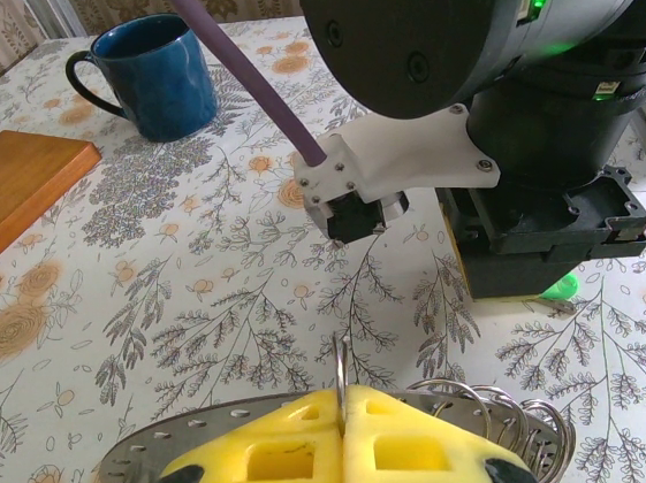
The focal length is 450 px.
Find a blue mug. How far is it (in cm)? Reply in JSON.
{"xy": [151, 62], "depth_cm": 36.0}
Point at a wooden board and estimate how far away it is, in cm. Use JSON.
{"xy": [17, 173], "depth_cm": 38.9}
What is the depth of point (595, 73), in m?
0.136
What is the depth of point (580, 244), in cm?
16.3
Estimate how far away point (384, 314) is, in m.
0.266
